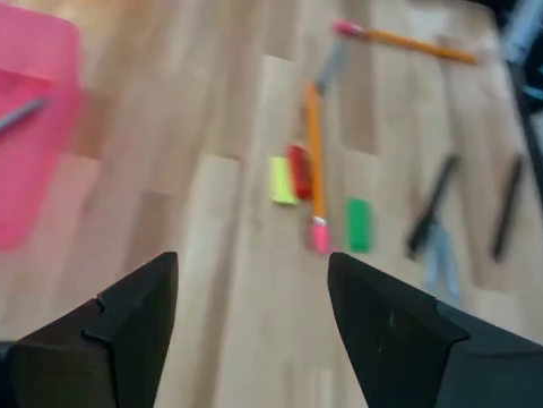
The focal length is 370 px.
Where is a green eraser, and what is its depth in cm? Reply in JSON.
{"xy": [358, 205], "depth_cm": 34.3}
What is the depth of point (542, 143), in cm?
41.7
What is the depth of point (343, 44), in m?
0.438
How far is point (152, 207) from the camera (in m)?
0.312
